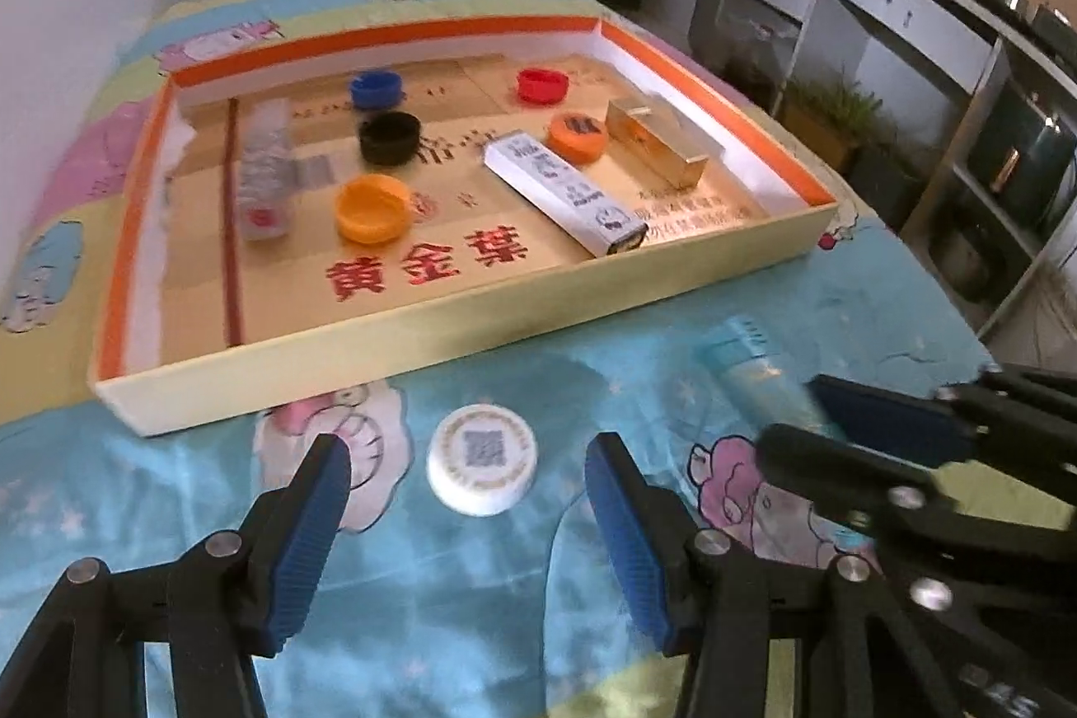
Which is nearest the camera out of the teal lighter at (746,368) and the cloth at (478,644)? the cloth
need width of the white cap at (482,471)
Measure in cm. 2.9 centimetres
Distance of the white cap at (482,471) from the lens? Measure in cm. 12.9 centimetres
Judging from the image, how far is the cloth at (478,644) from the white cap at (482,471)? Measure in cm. 4.7 centimetres
